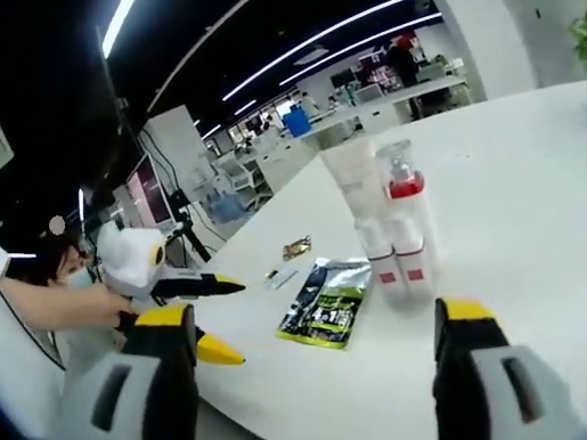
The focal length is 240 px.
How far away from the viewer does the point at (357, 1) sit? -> 104.2 inches
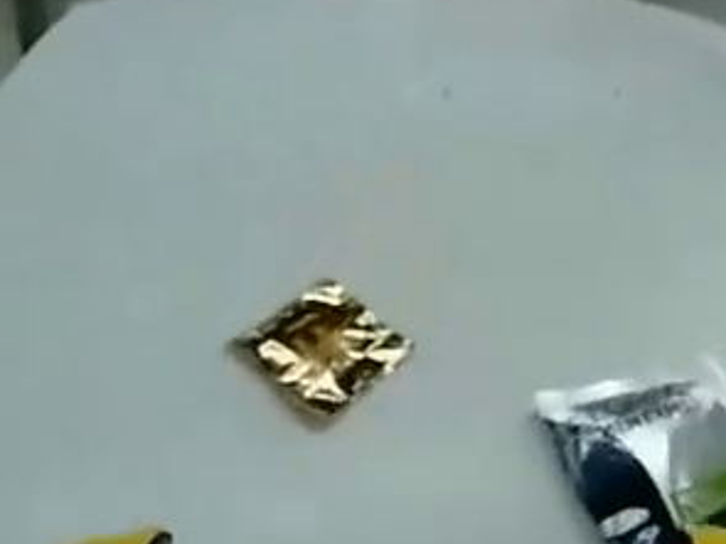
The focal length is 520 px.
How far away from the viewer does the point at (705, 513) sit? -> 6.7 inches
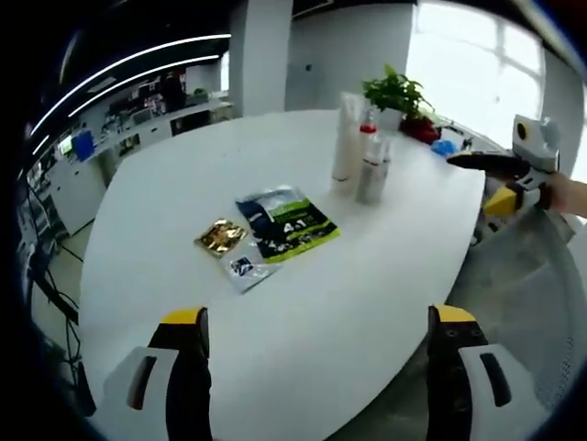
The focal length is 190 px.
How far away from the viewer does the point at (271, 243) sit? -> 10.2 inches
